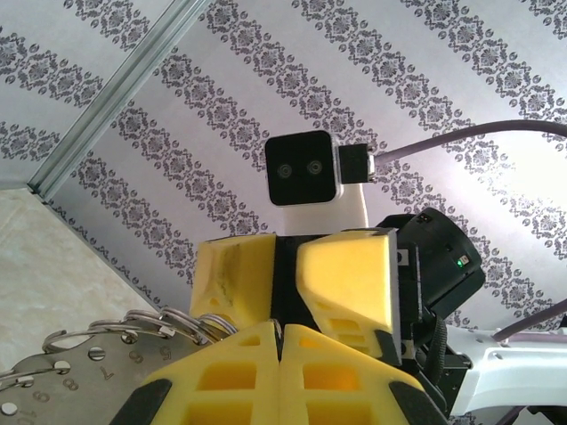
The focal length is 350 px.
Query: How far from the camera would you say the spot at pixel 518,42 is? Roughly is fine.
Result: The spot at pixel 518,42 sits 25 in from the camera.
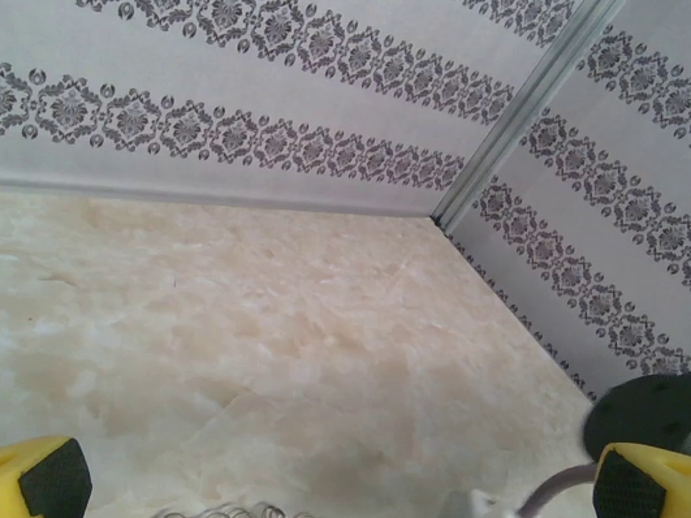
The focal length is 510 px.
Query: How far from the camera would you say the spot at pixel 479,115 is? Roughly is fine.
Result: The spot at pixel 479,115 sits 32 in from the camera.
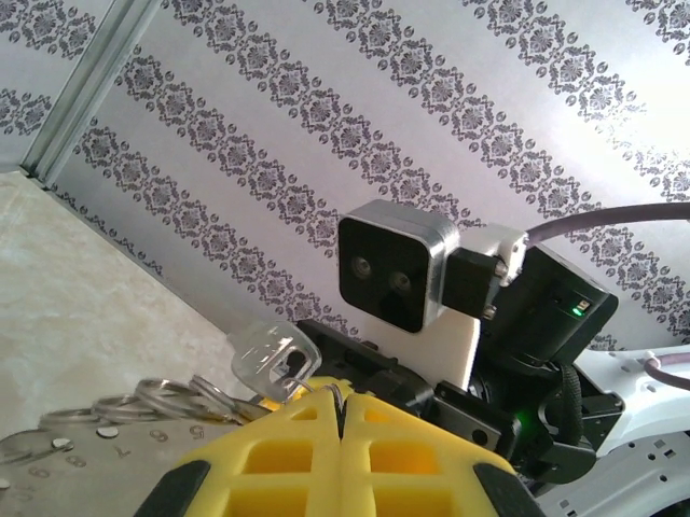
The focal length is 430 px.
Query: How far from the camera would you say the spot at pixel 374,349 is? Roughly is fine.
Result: The spot at pixel 374,349 sits 8 in from the camera.
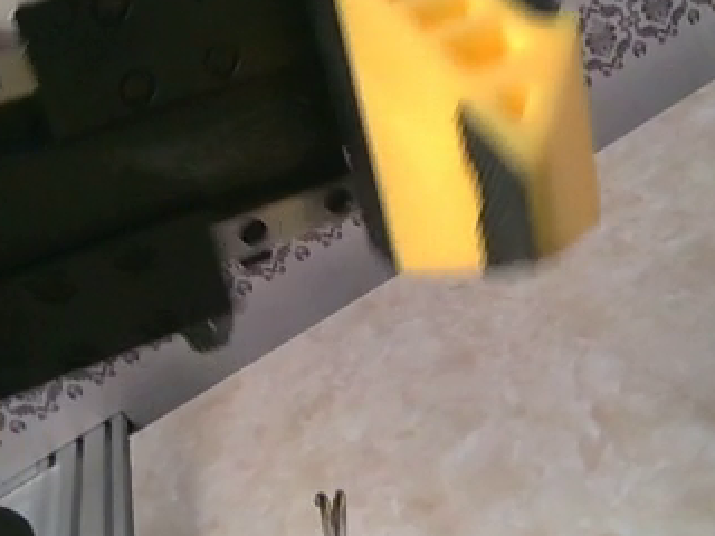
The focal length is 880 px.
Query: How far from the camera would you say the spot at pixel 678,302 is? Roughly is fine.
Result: The spot at pixel 678,302 sits 22 in from the camera.
